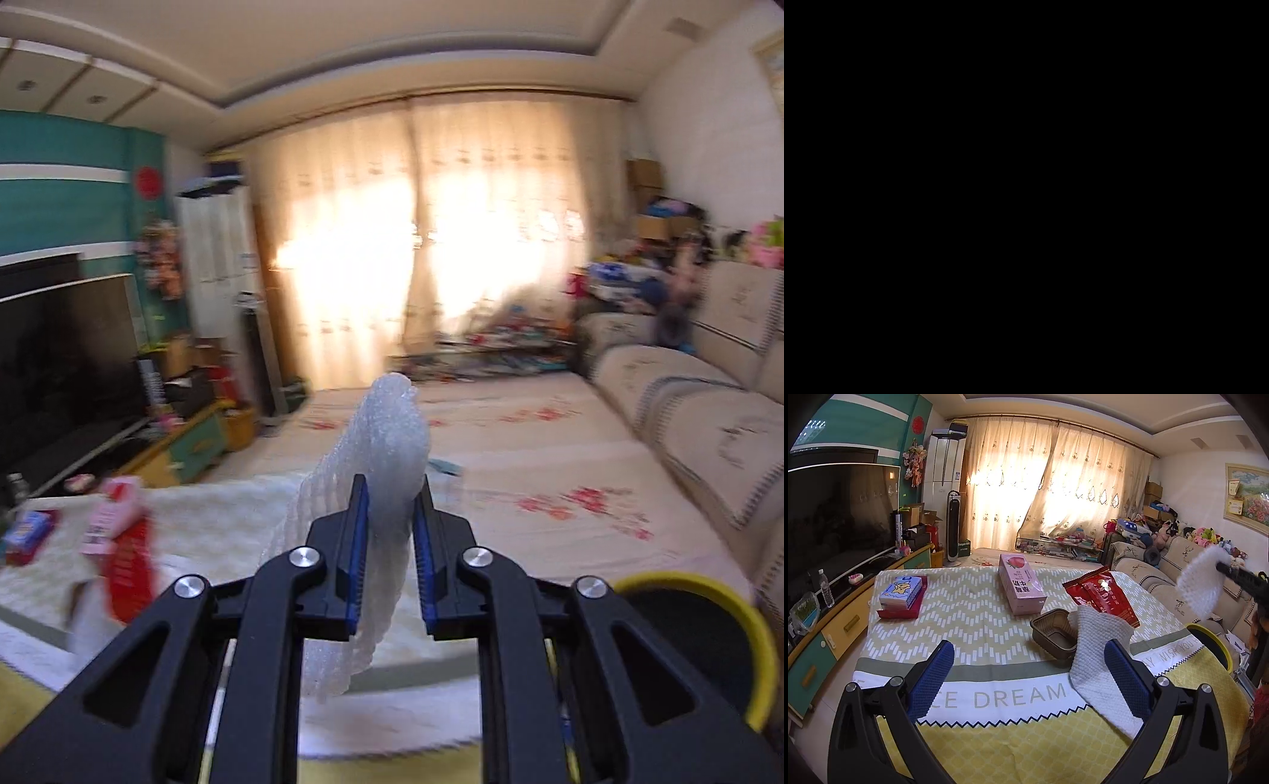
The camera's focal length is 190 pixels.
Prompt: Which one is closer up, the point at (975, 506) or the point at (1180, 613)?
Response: The point at (1180, 613) is closest.

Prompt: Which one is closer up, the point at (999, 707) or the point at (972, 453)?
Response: The point at (999, 707) is closest.

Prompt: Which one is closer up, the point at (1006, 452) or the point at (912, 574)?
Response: The point at (912, 574) is closest.

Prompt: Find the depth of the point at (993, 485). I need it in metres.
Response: I'd say 2.37 m.

